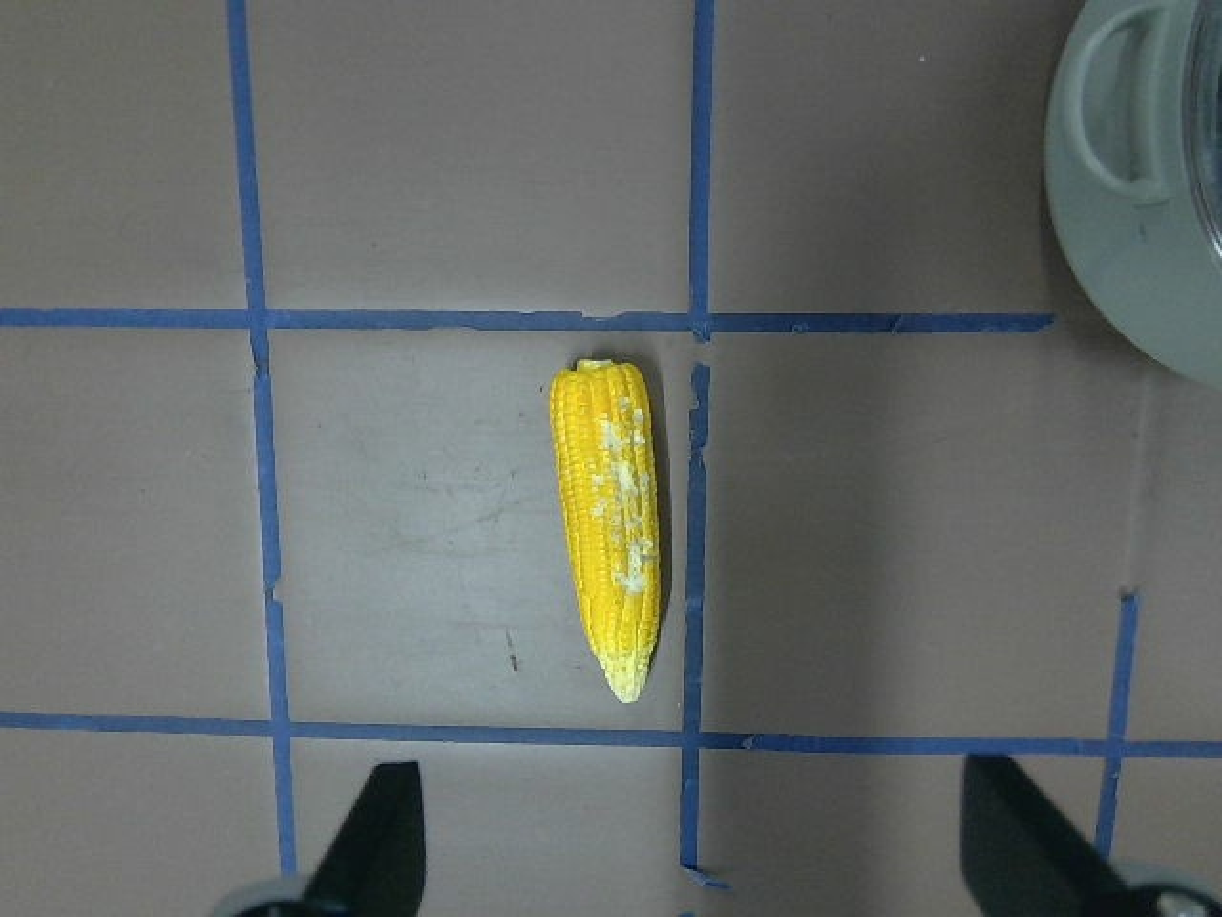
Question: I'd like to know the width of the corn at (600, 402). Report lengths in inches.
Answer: Roughly 1.9 in.

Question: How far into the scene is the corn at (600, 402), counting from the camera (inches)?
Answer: Somewhere near 17.7 in.

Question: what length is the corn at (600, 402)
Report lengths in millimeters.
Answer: It measures roughly 188 mm.

